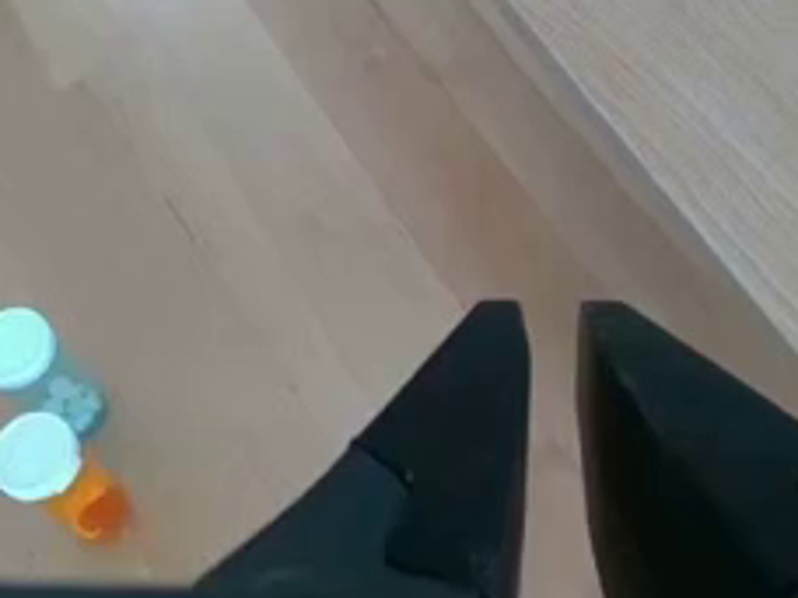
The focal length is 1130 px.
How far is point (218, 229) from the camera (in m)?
0.46
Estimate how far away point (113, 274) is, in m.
0.45
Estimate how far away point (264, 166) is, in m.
0.47
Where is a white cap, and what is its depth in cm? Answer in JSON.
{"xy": [33, 452], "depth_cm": 34.7}
